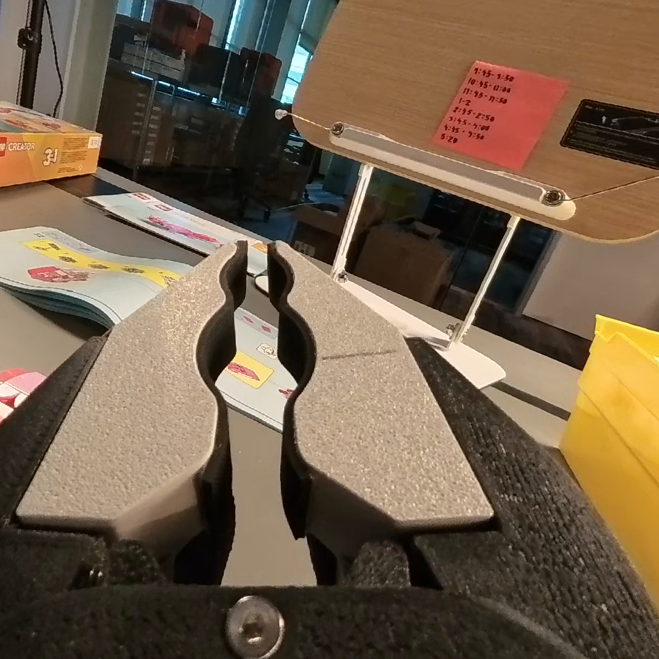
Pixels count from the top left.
Say how much deeper point (x=395, y=189) sits than point (x=538, y=149).
[A] 413.3 cm
[B] 652.6 cm
[C] 261.7 cm
=> [A]
From where the camera stands, is point (x=543, y=25) or point (x=253, y=146) closer?
[A] point (x=253, y=146)
[B] point (x=543, y=25)
=> [B]
In this picture, how far from the camera is point (x=239, y=523)?
[A] 21.3 cm
[B] 10.1 cm
[C] 2.3 cm
[D] 4.8 cm
=> [A]
Point (x=119, y=651) — depth?
[A] 7.2 cm
[B] 4.9 cm
=> [B]
Give me the range from the camera to point (x=64, y=92).
[A] 299.5 cm
[B] 578.3 cm
=> [A]
